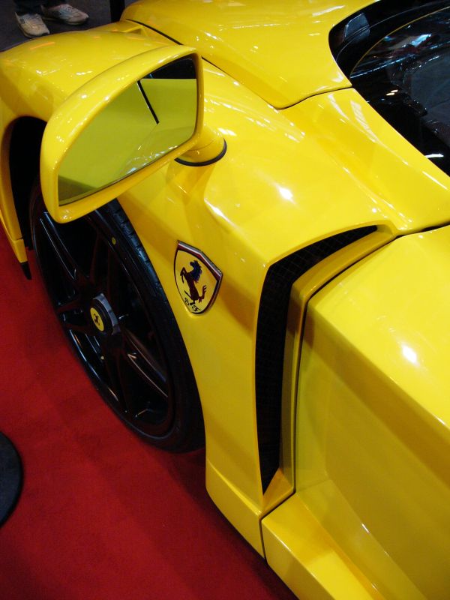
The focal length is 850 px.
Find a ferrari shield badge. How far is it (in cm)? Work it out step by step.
Position in the image: (196, 278)
Edge pixels: (181, 241), (204, 311)
Size in pixels = √((204 - 181)² + (311 - 241)²) = 74 px
Actual size ≈ 9.6 cm
Depth = focal length × actual size / size in pixels = 850 × 9.6 / 74 = 110.3 cm
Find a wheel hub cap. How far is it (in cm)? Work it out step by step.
Position in the image: (103, 315)
Edge pixels: (95, 296), (111, 333)
Size in pixels = √((111 - 95)² + (333 - 296)²) = 40 px
Actual size ≈ 6.8 cm
Depth = focal length × actual size / size in pixels = 850 × 6.8 / 40 = 144.5 cm
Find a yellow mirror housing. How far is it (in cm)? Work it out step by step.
Position in the image: (115, 133)
Edge pixels: (45, 199), (199, 58)
Size in pixels = √((199 - 45)² + (199 - 58)²) = 209 px
Actual size ≈ 24.7 cm
Depth = focal length × actual size / size in pixels = 850 × 24.7 / 209 = 100.5 cm
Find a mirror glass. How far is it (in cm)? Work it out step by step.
Position in the image: (131, 131)
Edge pixels: (59, 194), (196, 77)
Size in pixels = √((196 - 59)² + (194 - 77)²) = 180 px
Actual size ≈ 22.0 cm
Depth = focal length × actual size / size in pixels = 850 × 22.0 / 180 = 103.9 cm
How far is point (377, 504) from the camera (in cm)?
107.6
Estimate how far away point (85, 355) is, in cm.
167.7
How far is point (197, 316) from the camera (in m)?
1.146
